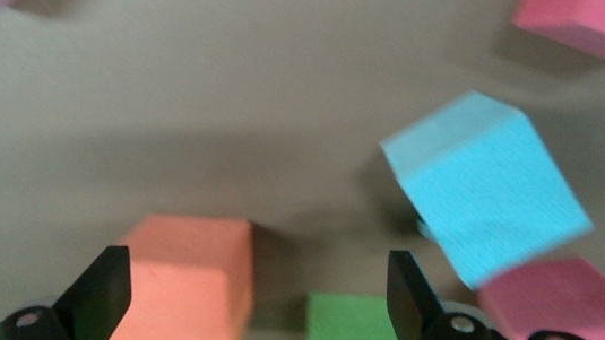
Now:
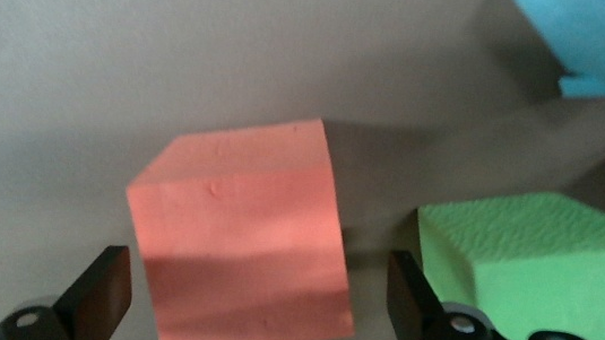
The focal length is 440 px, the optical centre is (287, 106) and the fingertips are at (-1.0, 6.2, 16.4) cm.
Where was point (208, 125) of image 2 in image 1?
[171, 210]
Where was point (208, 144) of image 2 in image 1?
[165, 228]
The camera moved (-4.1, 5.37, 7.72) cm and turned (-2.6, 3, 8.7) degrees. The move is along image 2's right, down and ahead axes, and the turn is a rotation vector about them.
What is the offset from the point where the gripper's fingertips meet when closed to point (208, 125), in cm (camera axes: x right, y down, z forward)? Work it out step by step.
In image 1: (171, 210)
Lens distortion: small
With the camera's turn undone = (171, 210) rotated by (2.6, -3, -8.7) degrees = (163, 209)
Parallax in y = 209 - 125 = 84 px
Pixels from centre = 209 - 106 = 103 px
Depth = (focal length * move down - pixels from centre * move ahead) / parallax = (440 * 5.37 - 103 * 7.72) / 84 = (2362.8 - 795.16) / 84 = 1567.64 / 84 = 18.7 cm
Right of the camera = (x - centre x) * depth / focal length = (208 - 287) * 18.7 / 440 = -3.4 cm
Down from the camera = (y - centre y) * depth / focal length = (125 - 106) * 18.7 / 440 = 0.8 cm
From the fingertips = (right, down, depth) - fingertips = (-3.4, 0.8, 18.7) - (-1.0, 6.2, 16.4) = (-2.4, -5.4, 2.3) cm
Would closing now pinch that exact spot? no
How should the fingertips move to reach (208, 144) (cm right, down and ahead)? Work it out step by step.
In image 1: (165, 228)
Lens distortion: small
With the camera's turn undone = (165, 228) rotated by (2.6, -3, -8.7) degrees = (160, 227)
Parallax in y = 227 - 144 = 83 px
Pixels from centre = 227 - 106 = 121 px
Depth = (focal length * move down - pixels from centre * move ahead) / parallax = (440 * 5.37 - 121 * 7.72) / 83 = (2362.8 - 934.12) / 83 = 1428.68 / 83 = 17.2 cm
Right of the camera = (x - centre x) * depth / focal length = (208 - 287) * 17.2 / 440 = -3.1 cm
Down from the camera = (y - centre y) * depth / focal length = (144 - 106) * 17.2 / 440 = 1.5 cm
From the fingertips = (right, down, depth) - fingertips = (-3.1, 1.5, 17.2) - (-1.0, 6.2, 16.4) = (-2.1, -4.7, 0.8) cm
Would closing now pinch that exact spot? no
